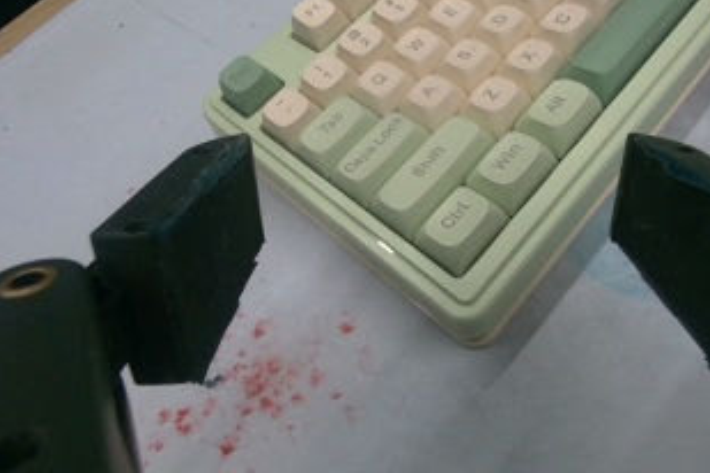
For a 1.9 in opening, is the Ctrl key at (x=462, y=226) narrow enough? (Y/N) Y
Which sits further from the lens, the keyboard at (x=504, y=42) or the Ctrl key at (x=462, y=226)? the keyboard
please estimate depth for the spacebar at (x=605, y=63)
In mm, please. 152 mm
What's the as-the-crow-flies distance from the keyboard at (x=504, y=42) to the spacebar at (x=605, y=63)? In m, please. 0.034 m
